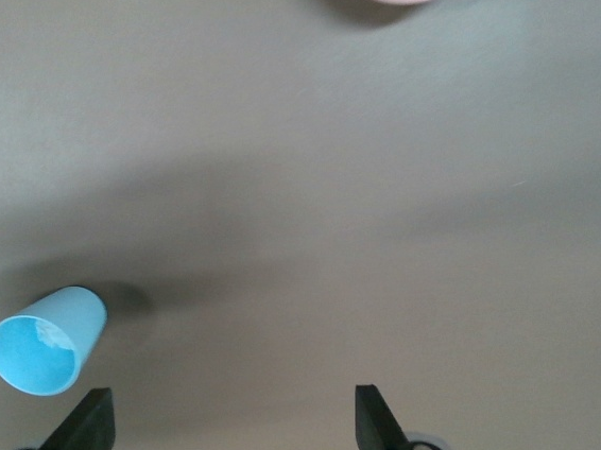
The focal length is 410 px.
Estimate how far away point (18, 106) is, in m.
0.351
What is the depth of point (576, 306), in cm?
38.1
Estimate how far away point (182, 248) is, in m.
0.385
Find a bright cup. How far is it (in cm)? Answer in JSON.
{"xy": [40, 346], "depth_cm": 36.9}
